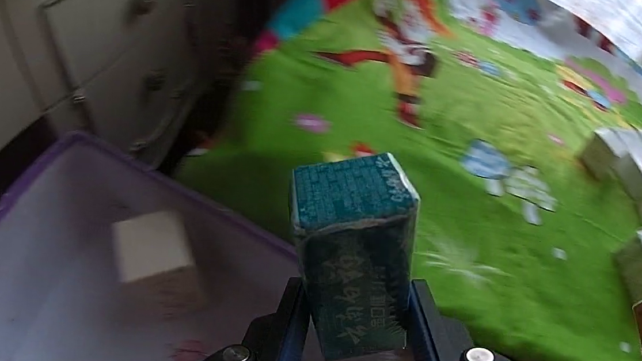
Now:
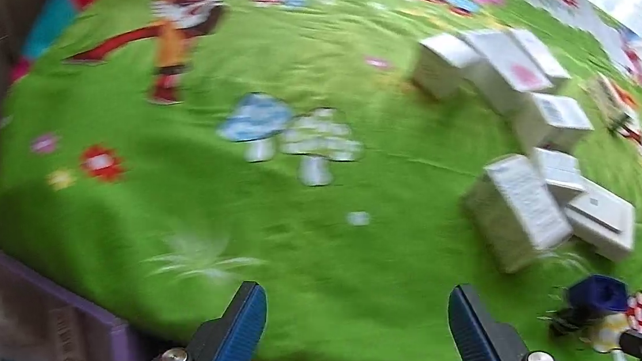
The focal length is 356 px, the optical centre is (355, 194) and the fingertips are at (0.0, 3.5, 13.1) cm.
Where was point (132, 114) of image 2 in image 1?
[386, 126]
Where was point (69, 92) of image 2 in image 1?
[326, 85]
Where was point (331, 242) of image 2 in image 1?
[543, 267]
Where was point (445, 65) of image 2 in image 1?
[609, 153]
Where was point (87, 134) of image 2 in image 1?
[351, 129]
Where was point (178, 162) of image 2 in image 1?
[433, 179]
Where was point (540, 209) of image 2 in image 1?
out of view
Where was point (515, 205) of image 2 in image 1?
out of view
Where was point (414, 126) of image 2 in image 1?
[584, 195]
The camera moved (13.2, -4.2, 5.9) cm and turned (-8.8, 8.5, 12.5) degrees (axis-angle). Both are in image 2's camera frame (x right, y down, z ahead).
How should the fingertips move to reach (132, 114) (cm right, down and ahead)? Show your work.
Match in image 1: (386, 126)
Lens distortion: too large to triangulate
Depth ≈ 22.3 cm
Right of the camera ≈ -16.6 cm
Down from the camera ≈ -5.9 cm
From the fingertips = (right, down, depth) − fingertips = (-16.6, -5.9, 22.3) − (0.0, 3.5, 13.1) = (-16.6, -9.4, 9.2) cm
Would the fingertips close on that exact spot? no
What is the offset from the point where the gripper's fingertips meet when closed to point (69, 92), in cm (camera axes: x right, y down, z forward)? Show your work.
Match in image 1: (326, 85)
Lens distortion: too large to triangulate
Depth ≈ 19.5 cm
Right of the camera ≈ -21.6 cm
Down from the camera ≈ -7.7 cm
From the fingertips = (right, down, depth) − fingertips = (-21.6, -7.7, 19.5) − (0.0, 3.5, 13.1) = (-21.6, -11.2, 6.4) cm
Would the fingertips close on that exact spot? no
